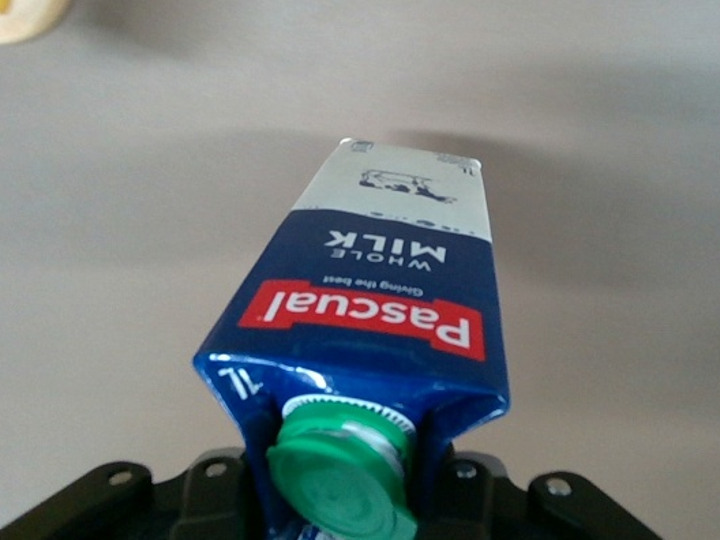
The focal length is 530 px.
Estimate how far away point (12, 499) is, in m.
0.531
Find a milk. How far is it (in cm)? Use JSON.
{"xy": [392, 281], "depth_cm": 13.2}
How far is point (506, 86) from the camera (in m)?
0.366
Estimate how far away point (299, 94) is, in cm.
37.6
